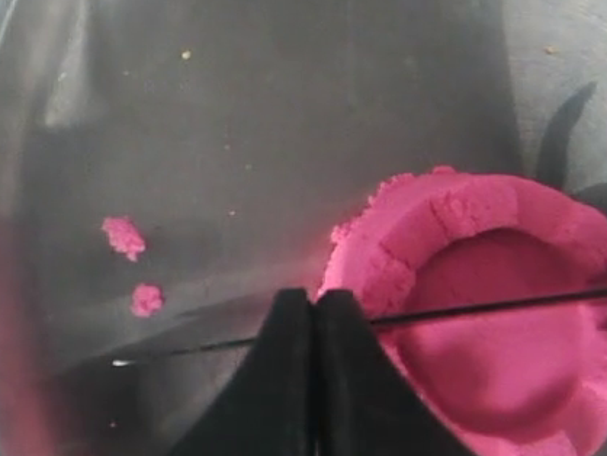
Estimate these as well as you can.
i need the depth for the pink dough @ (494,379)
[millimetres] 149mm
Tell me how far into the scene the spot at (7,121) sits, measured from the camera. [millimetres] 143mm
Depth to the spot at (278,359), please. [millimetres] 94mm
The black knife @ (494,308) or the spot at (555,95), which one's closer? the black knife @ (494,308)
